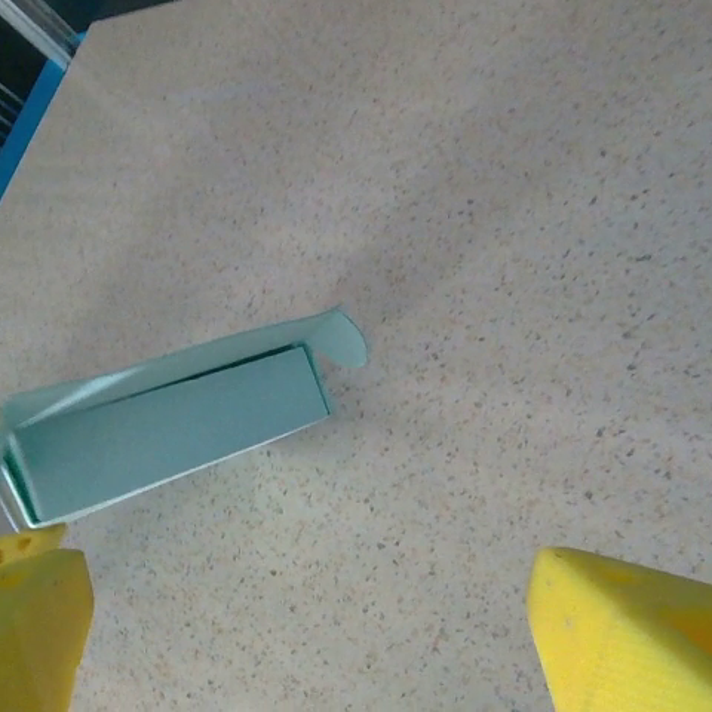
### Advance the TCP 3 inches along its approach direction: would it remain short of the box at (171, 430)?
yes

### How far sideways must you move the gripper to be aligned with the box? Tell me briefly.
Close to 2 inches to the left.

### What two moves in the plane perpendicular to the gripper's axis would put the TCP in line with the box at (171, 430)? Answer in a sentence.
It's 2 inches to the left and 3 inches down.

